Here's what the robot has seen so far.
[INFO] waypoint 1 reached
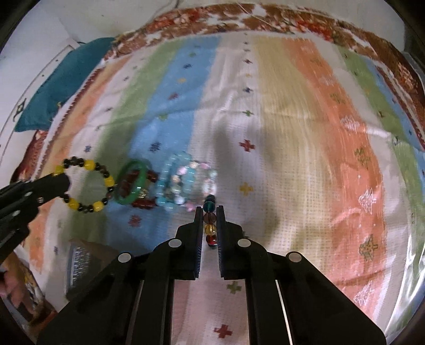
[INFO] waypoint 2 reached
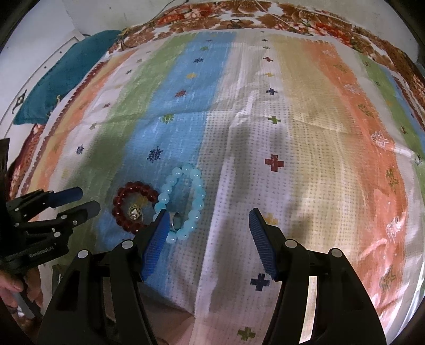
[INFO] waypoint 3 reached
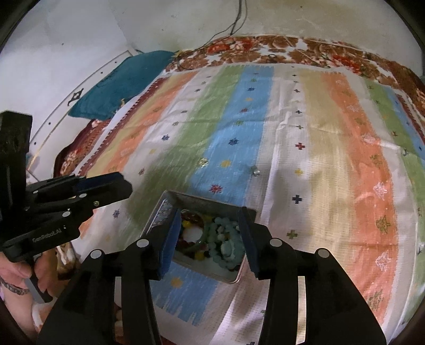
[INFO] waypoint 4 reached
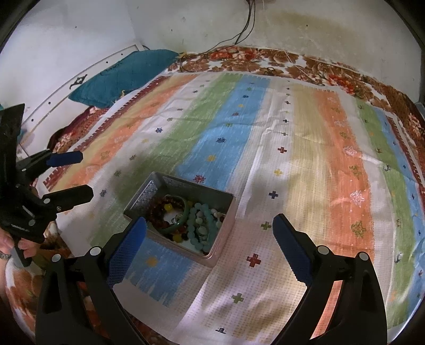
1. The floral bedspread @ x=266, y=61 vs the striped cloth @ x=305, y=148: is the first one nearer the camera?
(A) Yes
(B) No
(B) No
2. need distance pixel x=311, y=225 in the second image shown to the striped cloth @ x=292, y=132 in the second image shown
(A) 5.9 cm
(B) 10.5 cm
(B) 10.5 cm
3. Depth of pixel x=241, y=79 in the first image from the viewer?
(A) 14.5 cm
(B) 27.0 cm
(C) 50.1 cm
(B) 27.0 cm
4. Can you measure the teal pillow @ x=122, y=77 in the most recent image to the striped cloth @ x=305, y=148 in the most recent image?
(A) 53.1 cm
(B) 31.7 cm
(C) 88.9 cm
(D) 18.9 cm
(C) 88.9 cm
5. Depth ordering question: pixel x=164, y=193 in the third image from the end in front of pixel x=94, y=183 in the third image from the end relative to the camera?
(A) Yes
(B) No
(A) Yes
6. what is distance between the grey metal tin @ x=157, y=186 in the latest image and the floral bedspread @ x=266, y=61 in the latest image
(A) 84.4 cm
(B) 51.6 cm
(A) 84.4 cm
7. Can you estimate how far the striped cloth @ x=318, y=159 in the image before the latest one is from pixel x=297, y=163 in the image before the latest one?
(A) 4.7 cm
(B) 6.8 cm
(A) 4.7 cm
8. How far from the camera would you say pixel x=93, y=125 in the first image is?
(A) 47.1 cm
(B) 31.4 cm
(B) 31.4 cm
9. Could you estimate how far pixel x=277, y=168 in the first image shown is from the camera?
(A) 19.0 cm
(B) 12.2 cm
(A) 19.0 cm
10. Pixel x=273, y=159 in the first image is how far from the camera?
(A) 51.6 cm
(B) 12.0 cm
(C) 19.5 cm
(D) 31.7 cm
(C) 19.5 cm
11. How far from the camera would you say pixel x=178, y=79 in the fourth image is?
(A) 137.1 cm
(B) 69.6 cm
(B) 69.6 cm
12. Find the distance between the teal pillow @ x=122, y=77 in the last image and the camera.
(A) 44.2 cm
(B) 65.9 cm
(B) 65.9 cm
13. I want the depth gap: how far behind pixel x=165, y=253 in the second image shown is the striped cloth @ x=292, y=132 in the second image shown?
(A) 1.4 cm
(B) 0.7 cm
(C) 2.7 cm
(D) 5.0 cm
(C) 2.7 cm
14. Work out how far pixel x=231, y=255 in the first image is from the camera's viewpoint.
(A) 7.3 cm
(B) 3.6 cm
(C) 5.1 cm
(A) 7.3 cm
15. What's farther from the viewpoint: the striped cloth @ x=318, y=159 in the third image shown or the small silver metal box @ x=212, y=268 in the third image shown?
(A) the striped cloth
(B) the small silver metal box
(A) the striped cloth
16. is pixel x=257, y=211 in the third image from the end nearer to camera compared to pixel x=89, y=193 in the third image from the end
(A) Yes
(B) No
(A) Yes
